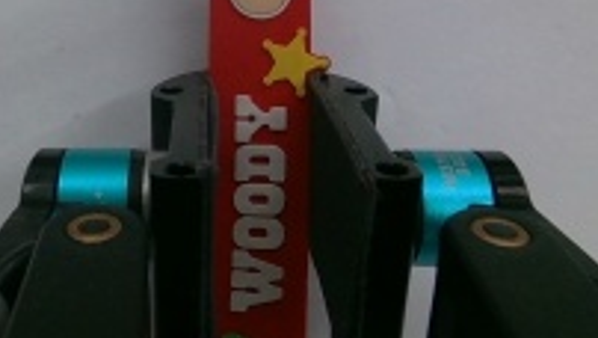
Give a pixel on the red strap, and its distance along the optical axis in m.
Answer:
(259, 188), 0.089 m

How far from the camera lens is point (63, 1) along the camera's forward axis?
11.5 centimetres

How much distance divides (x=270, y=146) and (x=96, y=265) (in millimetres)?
34

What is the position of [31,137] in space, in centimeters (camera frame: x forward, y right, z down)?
(11.0, -4.8, -0.5)

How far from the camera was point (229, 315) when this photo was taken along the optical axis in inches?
3.43

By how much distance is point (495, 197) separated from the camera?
0.082 meters

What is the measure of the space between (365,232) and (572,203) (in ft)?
0.206

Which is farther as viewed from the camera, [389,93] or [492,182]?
[389,93]

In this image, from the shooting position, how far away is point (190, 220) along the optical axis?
0.074 m

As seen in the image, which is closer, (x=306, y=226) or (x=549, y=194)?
(x=306, y=226)

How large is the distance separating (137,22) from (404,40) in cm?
5.0

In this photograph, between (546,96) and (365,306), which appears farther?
(546,96)

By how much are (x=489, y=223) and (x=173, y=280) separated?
0.037 m

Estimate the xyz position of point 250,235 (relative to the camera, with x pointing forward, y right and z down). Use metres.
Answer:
(0.088, -0.007, 0.009)

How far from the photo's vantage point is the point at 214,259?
8.7 centimetres

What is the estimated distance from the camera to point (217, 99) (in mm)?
89

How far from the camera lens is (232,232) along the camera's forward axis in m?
0.088

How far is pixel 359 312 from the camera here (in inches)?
3.14
